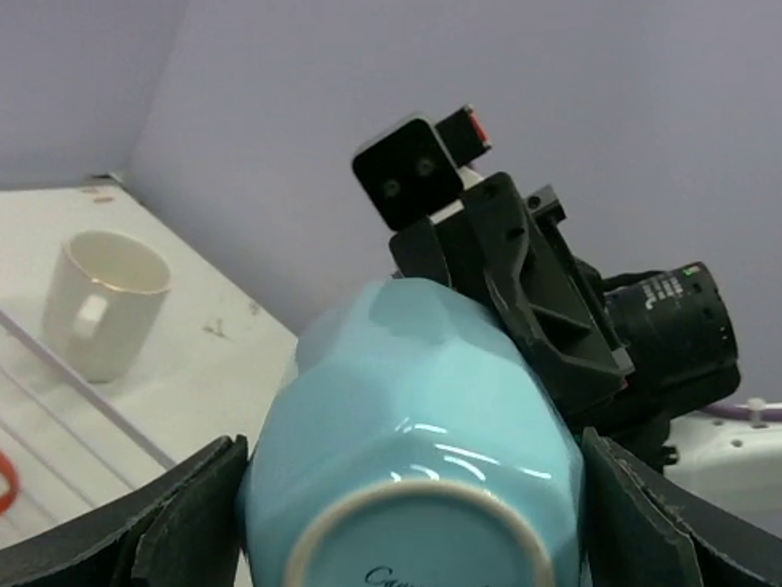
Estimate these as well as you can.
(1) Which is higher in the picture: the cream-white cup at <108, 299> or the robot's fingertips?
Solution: The cream-white cup at <108, 299>
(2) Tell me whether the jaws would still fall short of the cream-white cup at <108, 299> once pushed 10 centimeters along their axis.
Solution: Yes
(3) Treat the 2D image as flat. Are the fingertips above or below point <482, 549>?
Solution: Above
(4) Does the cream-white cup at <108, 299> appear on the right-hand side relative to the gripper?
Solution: No
